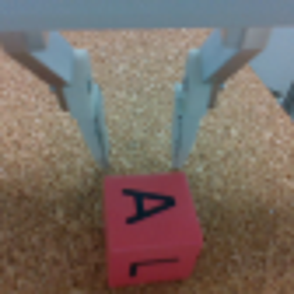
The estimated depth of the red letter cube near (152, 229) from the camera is 13.8 centimeters.
